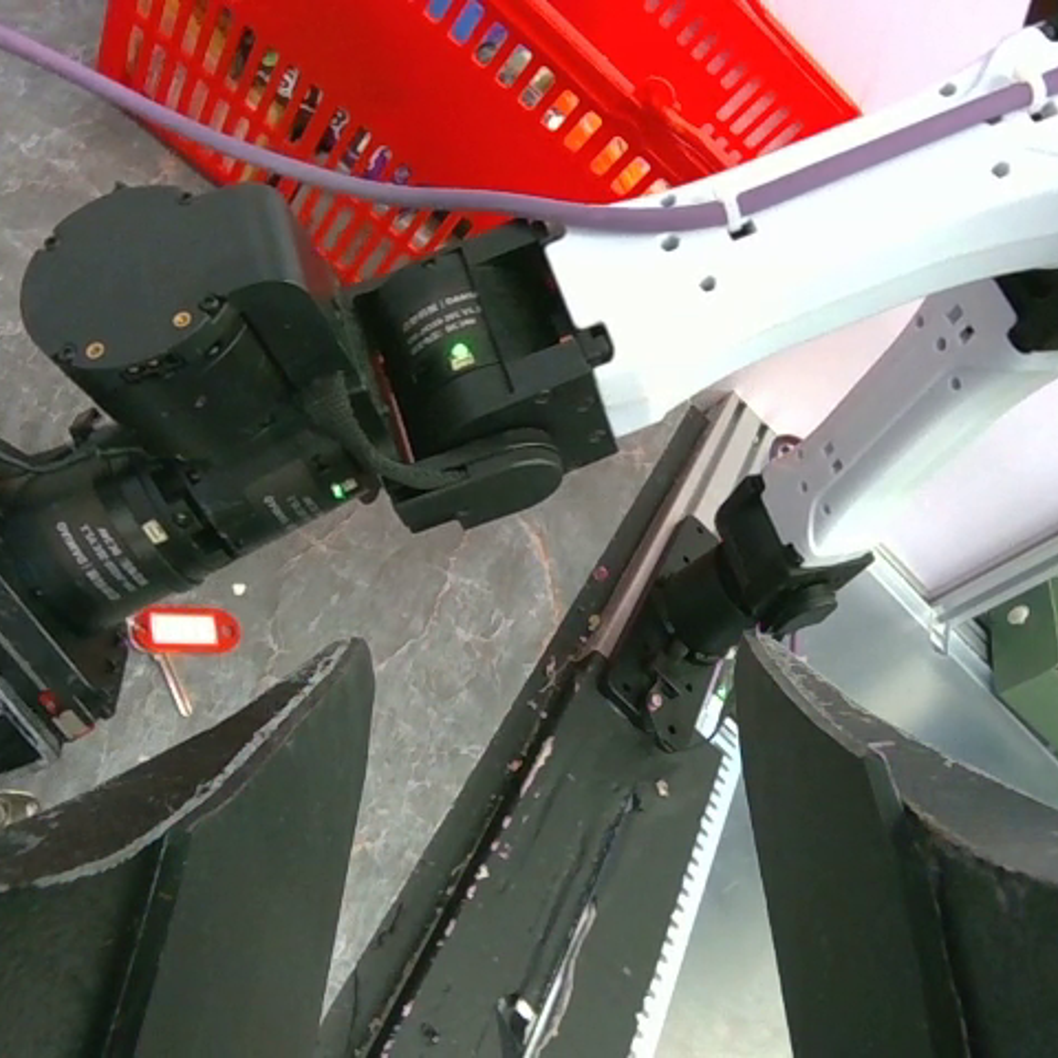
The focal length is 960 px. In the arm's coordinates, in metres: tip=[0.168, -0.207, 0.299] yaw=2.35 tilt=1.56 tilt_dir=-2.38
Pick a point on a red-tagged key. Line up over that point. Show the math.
Red-tagged key: at (175, 629)
Where the gripper would land: (75, 1006)
Gap right in the image ≈ -0.003 m
Gap up in the image ≈ 0.156 m
Image right, in the arm's axes = (cos(yaw), sin(yaw)) = (cos(2.35), sin(2.35)) = (-0.703, 0.711)
Image up, in the arm's axes = (-sin(yaw), cos(yaw)) = (-0.711, -0.703)
Move = gap right × image right + gap up × image up = -0.003 × (-0.703, 0.711) + 0.156 × (-0.711, -0.703) = (-0.109, -0.112) m
Target = tip + move = (0.168, -0.207) + (-0.109, -0.112) = (0.059, -0.319) m
Distance to move = √((-0.109)² + (-0.112)²) = 0.156 m
Lined up to begin with (within 0.02 m)? 0.156 ≥ 0.02, so no
